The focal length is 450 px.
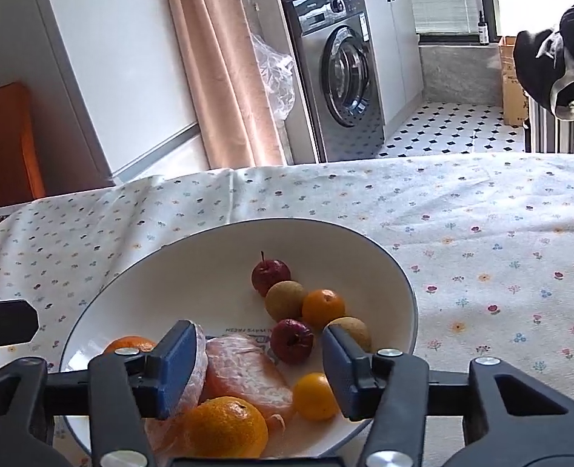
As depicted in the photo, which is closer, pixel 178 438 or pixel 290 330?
pixel 178 438

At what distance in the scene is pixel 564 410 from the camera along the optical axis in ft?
0.22

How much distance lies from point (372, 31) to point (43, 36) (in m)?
1.60

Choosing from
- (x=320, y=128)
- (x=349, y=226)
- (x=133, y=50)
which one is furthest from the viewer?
(x=320, y=128)

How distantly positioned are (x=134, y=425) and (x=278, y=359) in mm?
198

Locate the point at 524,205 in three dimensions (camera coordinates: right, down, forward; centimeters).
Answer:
(20.1, -2.2, 34.3)

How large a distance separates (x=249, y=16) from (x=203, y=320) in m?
1.28

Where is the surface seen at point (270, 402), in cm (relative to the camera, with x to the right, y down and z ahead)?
(-0.8, 8.5, 21.7)

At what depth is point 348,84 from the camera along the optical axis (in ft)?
6.17

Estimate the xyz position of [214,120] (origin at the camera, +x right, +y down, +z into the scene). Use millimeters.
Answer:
(-208, -329, 1277)

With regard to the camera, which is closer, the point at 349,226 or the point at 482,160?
the point at 349,226

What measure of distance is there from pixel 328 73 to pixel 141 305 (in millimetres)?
1623

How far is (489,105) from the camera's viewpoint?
249.0 cm

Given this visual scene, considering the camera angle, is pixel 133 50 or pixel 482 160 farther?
pixel 133 50

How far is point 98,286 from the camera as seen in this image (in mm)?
374

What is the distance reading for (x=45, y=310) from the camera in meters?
0.36

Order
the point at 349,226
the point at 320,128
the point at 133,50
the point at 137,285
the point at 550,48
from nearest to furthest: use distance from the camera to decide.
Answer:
1. the point at 137,285
2. the point at 349,226
3. the point at 550,48
4. the point at 133,50
5. the point at 320,128

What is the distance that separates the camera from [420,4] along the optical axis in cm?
247.8

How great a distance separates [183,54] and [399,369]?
123.6 cm

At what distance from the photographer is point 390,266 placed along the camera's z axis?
0.862ft

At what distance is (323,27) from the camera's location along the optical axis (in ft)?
5.53

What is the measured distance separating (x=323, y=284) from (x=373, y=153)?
6.337 feet

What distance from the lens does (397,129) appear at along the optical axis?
7.883 ft
